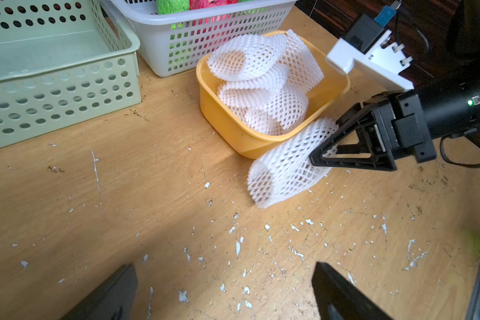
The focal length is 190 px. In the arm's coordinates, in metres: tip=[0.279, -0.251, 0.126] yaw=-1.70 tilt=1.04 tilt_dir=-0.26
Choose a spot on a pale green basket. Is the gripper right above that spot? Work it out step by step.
Pale green basket: pixel (36, 100)
Spot straight below the gripper: (198, 283)
Offset right in the image: about -0.183 m
Offset up in the image: about 0.152 m
Image right, in the arm's axes = (cos(yaw), sin(yaw)) = (cos(-1.70), sin(-1.70)) = (-0.129, -0.992)
Image up, in the arm's axes = (-sin(yaw), cos(yaw)) = (0.992, -0.129)
Move = offset right * image right + offset up * image up = -0.183 * (-0.129, -0.992) + 0.152 * (0.992, -0.129) = (0.174, 0.162) m
New position = tip + move = (0.279, -0.251) + (0.174, 0.162) = (0.453, -0.089) m
Distance to move = sqrt(0.174^2 + 0.162^2) = 0.238 m
Lined up (within 0.02 m)? 0.238 >= 0.02, so no
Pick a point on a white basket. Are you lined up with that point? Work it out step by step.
White basket: pixel (207, 39)
Spot straight below the gripper: (198, 283)
Offset right in the image: about -0.012 m (as if seen from straight overhead; perspective puts the point's pixel right of the landing spot)
Offset up in the image: about 0.309 m
Image right, in the arm's axes = (cos(yaw), sin(yaw)) = (cos(-1.70), sin(-1.70)) = (-0.129, -0.992)
Image up, in the arm's axes = (-sin(yaw), cos(yaw)) = (0.992, -0.129)
Move = offset right * image right + offset up * image up = -0.012 * (-0.129, -0.992) + 0.309 * (0.992, -0.129) = (0.308, -0.028) m
New position = tip + move = (0.279, -0.251) + (0.308, -0.028) = (0.587, -0.279) m
Distance to move = sqrt(0.308^2 + (-0.028)^2) = 0.309 m
Lined up (within 0.02 m)? 0.309 >= 0.02, so no
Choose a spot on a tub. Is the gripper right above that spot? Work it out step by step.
Tub: pixel (224, 126)
Spot straight below the gripper: (198, 283)
Offset right in the image: about 0.021 m
Offset up in the image: about 0.170 m
Image right, in the arm's axes = (cos(yaw), sin(yaw)) = (cos(-1.70), sin(-1.70)) = (-0.129, -0.992)
Image up, in the arm's axes = (-sin(yaw), cos(yaw)) = (0.992, -0.129)
Move = offset right * image right + offset up * image up = 0.021 * (-0.129, -0.992) + 0.170 * (0.992, -0.129) = (0.166, -0.043) m
New position = tip + move = (0.279, -0.251) + (0.166, -0.043) = (0.445, -0.294) m
Distance to move = sqrt(0.166^2 + (-0.043)^2) = 0.171 m
Lined up (within 0.02 m)? 0.171 >= 0.02, so no
